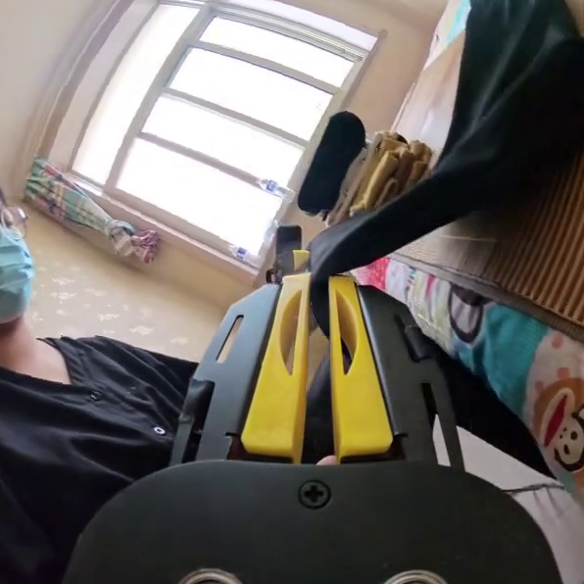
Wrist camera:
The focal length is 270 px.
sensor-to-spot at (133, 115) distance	1.65 meters
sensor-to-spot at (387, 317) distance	0.09 meters
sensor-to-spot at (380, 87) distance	1.25 meters
